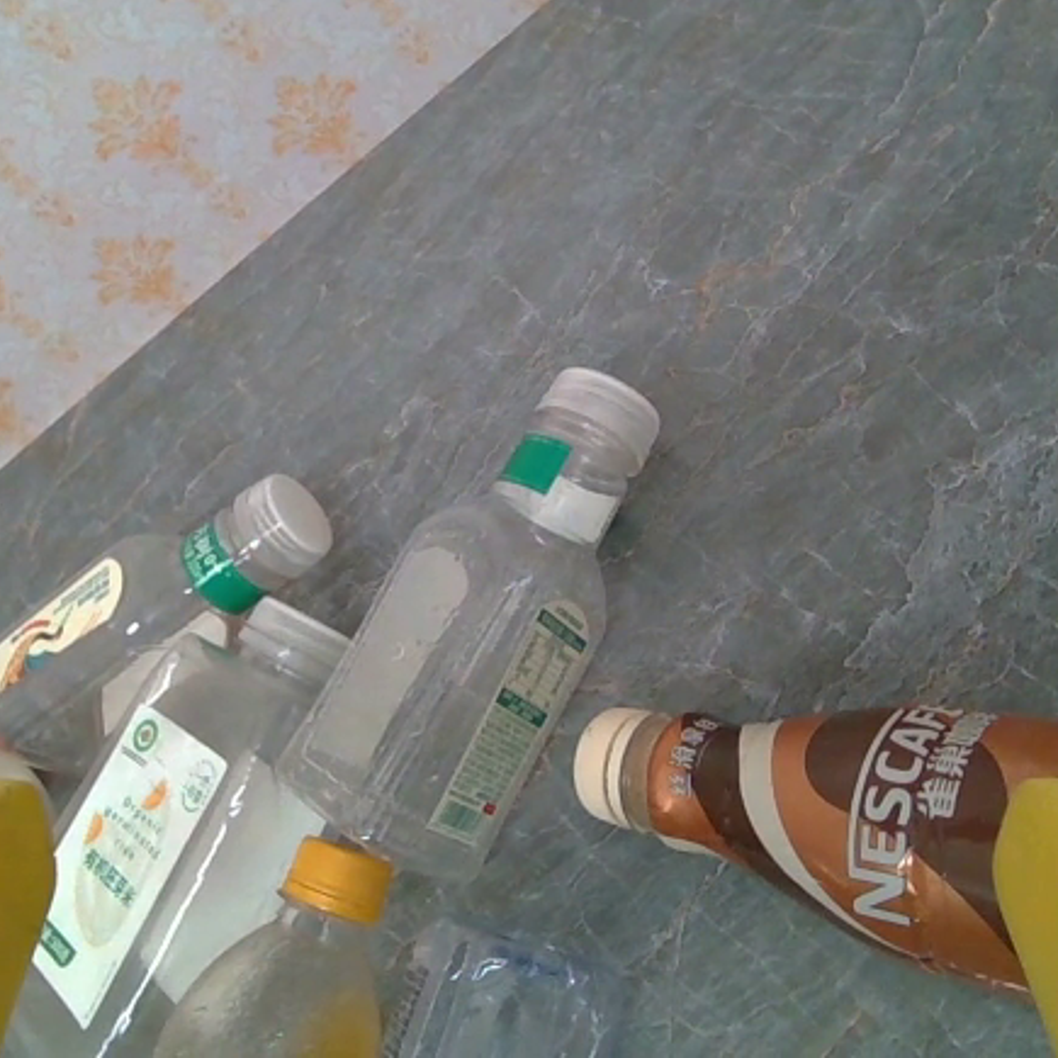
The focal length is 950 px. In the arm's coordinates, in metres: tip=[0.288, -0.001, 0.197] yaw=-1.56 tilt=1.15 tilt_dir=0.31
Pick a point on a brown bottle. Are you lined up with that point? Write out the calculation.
Brown bottle: at (864, 813)
Spot straight below the gripper: (948, 993)
Gap right in the image ≈ 0.003 m
Gap up in the image ≈ 0.029 m
Image right, in the arm's axes = (cos(yaw), sin(yaw)) = (cos(-1.56), sin(-1.56)) = (0.011, -1.000)
Image up, in the arm's axes = (-sin(yaw), cos(yaw)) = (1.000, 0.011)
Move = gap right × image right + gap up × image up = 0.003 × (0.011, -1.000) + 0.029 × (1.000, 0.011) = (0.029, -0.003) m
New position = tip + move = (0.288, -0.001) + (0.029, -0.003) = (0.317, -0.004) m
Distance to move = √(0.029² + (-0.003)²) = 0.029 m
Lined up (within 0.02 m)? 0.029 ≥ 0.02, so no
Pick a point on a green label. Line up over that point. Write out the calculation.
Green label: at (215, 577)
Spot straight below the gripper: (948, 993)
Gap right in the image ≈ -0.228 m
Gap up in the image ≈ 0.152 m
Image right, in the arm's axes = (cos(yaw), sin(yaw)) = (cos(-1.56), sin(-1.56)) = (0.011, -1.000)
Image up, in the arm's axes = (-sin(yaw), cos(yaw)) = (1.000, 0.011)
Move = gap right × image right + gap up × image up = -0.228 × (0.011, -1.000) + 0.152 × (1.000, 0.011) = (0.149, 0.230) m
New position = tip + move = (0.288, -0.001) + (0.149, 0.230) = (0.437, 0.229) m
Distance to move = √(0.149² + 0.230²) = 0.274 m
Lined up before the move (within 0.02 m)? 0.274 ≥ 0.02, so no
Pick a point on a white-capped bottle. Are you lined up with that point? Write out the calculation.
White-capped bottle: at (421, 740)
Spot straight below the gripper: (948, 993)
Gap right in the image ≈ -0.114 m
Gap up in the image ≈ 0.065 m
Image right, in the arm's axes = (cos(yaw), sin(yaw)) = (cos(-1.56), sin(-1.56)) = (0.011, -1.000)
Image up, in the arm's axes = (-sin(yaw), cos(yaw)) = (1.000, 0.011)
Move = gap right × image right + gap up × image up = -0.114 × (0.011, -1.000) + 0.065 × (1.000, 0.011) = (0.064, 0.115) m
New position = tip + move = (0.288, -0.001) + (0.064, 0.115) = (0.352, 0.114) m
Distance to move = √(0.064² + 0.115²) = 0.132 m
Lined up (within 0.02 m)? 0.132 ≥ 0.02, so no
